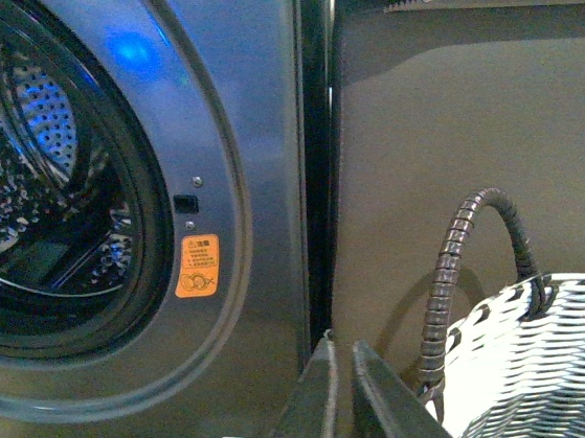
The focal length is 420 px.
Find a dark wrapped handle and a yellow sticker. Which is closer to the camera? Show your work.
Dark wrapped handle: at (454, 272), depth ≈ 19.9 cm
Yellow sticker: at (197, 264), depth ≈ 34.5 cm
Depths: 19.9 < 34.5
Closer to the camera: dark wrapped handle
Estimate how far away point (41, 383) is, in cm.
44.6
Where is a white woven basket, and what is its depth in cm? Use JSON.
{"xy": [558, 386], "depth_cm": 35.5}
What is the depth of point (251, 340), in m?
0.37
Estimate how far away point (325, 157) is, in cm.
32.9
